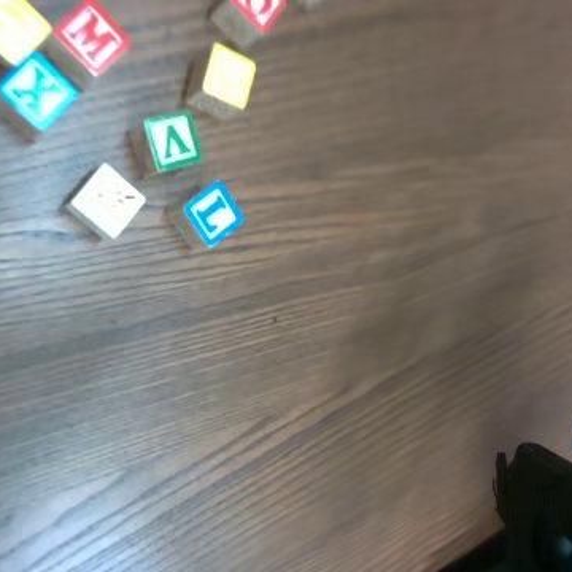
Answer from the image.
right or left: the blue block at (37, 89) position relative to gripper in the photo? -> left
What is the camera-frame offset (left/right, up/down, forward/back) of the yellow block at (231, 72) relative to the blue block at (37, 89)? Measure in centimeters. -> right by 9.9 centimeters, then up by 2.8 centimeters, then forward by 4.7 centimeters
